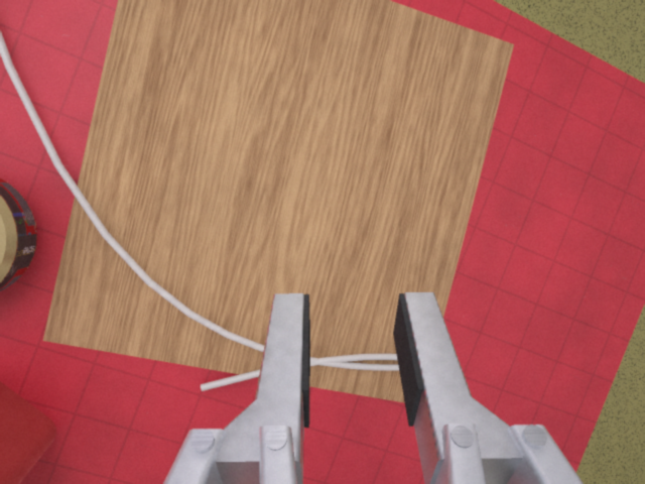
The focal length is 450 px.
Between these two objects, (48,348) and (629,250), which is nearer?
(48,348)

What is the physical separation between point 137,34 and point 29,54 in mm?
69

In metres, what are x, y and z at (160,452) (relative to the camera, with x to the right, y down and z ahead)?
(-0.118, 0.153, 0.325)

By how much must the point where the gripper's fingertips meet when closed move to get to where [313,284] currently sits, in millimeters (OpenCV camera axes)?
(-15, 10, 200)

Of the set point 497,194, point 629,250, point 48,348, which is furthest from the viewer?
point 629,250

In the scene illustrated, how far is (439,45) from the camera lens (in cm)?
33.4

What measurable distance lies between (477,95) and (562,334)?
0.21m

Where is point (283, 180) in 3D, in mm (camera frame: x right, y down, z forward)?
(-28, -44, 323)

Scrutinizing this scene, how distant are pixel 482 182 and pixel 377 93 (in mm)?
108

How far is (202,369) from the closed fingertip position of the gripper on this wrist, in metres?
0.23

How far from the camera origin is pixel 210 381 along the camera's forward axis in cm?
32.7

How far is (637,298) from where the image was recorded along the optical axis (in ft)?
1.26

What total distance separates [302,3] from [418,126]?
0.396 feet

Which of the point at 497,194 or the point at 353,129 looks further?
the point at 497,194

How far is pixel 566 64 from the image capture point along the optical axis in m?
0.35

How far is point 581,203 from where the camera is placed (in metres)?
0.37

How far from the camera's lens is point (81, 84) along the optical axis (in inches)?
11.63

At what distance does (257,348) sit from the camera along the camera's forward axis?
1.067ft

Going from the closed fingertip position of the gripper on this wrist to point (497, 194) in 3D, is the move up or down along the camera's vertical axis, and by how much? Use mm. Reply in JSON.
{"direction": "up", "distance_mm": 60}

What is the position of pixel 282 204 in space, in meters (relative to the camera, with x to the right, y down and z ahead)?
(-0.029, -0.027, 0.324)

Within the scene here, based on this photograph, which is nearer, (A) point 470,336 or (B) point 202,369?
(B) point 202,369

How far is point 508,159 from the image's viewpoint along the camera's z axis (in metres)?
0.35

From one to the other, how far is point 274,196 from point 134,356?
151mm

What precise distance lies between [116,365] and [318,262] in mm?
161

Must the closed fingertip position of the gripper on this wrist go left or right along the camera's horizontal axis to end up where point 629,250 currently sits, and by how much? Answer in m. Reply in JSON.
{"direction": "right", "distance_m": 0.252}

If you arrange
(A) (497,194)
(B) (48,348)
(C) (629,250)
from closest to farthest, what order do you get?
(B) (48,348) → (A) (497,194) → (C) (629,250)

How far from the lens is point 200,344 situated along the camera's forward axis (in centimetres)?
32.2
